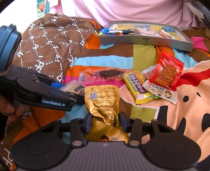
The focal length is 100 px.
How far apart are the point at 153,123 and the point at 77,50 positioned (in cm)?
34.9

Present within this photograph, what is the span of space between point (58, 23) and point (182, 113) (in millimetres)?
532

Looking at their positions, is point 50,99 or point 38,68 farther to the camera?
point 38,68

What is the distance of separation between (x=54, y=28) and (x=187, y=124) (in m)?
0.562

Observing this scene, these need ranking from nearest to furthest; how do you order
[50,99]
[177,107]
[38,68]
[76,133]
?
1. [76,133]
2. [50,99]
3. [177,107]
4. [38,68]

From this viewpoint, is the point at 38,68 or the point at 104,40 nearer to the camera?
the point at 38,68

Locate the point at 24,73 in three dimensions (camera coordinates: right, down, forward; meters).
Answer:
(-0.147, -0.032, 0.127)

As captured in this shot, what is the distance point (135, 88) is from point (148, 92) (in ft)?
0.096

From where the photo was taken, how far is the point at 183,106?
141mm

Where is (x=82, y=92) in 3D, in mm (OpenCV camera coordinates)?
(-48, 2, 194)

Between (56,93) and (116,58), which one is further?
(116,58)

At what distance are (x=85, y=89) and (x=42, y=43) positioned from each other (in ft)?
1.154

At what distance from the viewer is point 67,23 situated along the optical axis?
0.341 meters

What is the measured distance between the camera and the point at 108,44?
336 mm

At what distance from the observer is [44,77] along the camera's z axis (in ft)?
0.563

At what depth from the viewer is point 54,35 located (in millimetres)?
324

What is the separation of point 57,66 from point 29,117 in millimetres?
188

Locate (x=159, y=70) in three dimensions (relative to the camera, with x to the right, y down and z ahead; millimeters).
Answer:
(134, -52, 215)

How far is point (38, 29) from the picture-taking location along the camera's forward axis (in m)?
0.312

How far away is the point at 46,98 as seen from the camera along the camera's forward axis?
3.86 inches

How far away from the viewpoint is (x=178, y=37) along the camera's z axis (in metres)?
0.305

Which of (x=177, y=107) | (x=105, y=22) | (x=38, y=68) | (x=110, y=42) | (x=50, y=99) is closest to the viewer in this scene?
(x=50, y=99)

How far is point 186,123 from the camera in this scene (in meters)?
0.115
